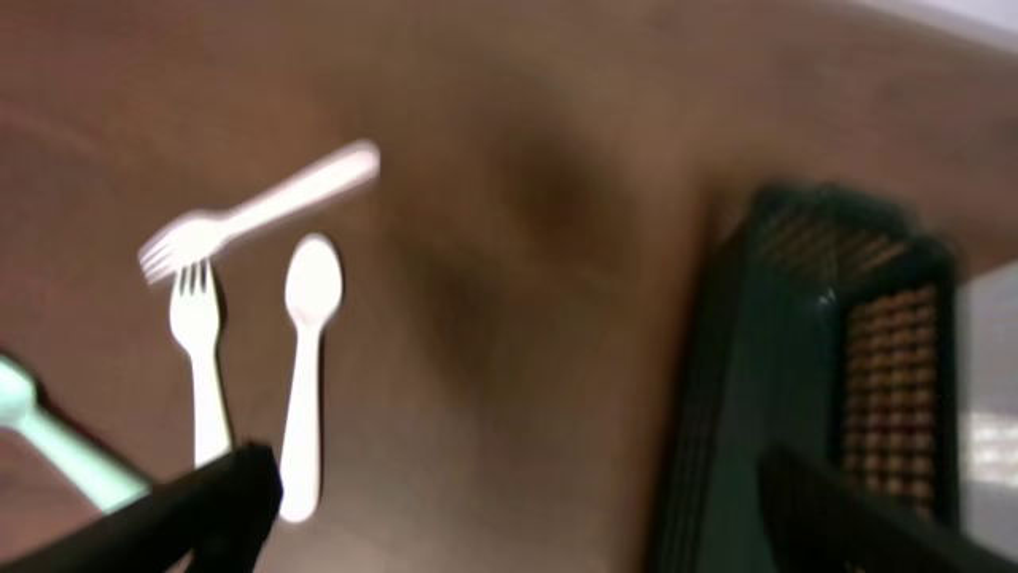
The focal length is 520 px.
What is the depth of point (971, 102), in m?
0.45
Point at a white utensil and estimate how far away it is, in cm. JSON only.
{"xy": [315, 276], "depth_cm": 32.5}
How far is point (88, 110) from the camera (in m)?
0.34
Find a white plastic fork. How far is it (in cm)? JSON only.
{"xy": [193, 300], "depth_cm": 31.0}
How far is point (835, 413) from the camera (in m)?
0.34
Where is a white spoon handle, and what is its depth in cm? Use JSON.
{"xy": [303, 443], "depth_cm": 29.8}
